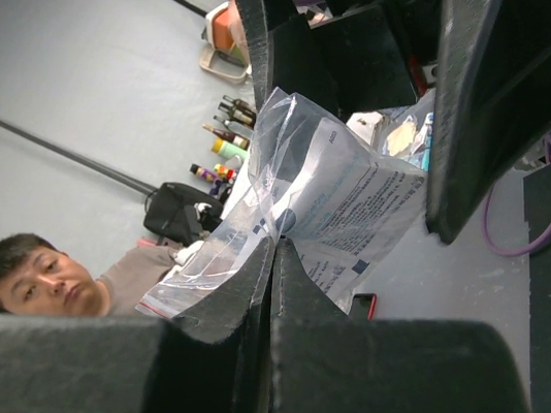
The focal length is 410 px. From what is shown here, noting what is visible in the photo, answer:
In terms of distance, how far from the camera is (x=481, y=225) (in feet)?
1.72

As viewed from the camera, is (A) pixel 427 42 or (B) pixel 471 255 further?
(B) pixel 471 255

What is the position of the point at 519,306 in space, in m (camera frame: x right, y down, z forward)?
(0.259, 0.106, 0.420)

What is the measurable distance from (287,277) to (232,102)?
2.89 meters

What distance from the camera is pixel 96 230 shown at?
242.9cm

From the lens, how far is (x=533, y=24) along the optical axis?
0.12m

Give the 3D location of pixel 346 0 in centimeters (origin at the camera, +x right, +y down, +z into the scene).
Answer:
(3.2, -9.3, 17.8)

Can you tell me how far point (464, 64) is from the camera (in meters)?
0.10

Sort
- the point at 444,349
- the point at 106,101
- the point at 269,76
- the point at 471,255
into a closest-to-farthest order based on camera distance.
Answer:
1. the point at 444,349
2. the point at 269,76
3. the point at 471,255
4. the point at 106,101

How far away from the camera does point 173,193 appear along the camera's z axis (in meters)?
2.37

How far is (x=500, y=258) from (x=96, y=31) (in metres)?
3.02

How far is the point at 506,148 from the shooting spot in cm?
12.6

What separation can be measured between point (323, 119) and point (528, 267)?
1.347 ft

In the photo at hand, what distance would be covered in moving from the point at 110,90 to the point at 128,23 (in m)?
0.56

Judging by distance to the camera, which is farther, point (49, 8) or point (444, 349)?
point (49, 8)

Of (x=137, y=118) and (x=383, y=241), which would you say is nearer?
(x=383, y=241)

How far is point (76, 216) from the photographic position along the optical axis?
95.16 inches

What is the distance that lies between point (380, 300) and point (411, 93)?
55.1cm

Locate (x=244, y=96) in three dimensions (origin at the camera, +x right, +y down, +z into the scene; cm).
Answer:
(-23.1, -81.2, 298.5)

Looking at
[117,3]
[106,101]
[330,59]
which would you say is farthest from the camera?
[117,3]

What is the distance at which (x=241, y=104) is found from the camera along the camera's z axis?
2826 mm

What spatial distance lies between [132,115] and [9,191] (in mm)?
838

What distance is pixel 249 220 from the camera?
0.14 meters
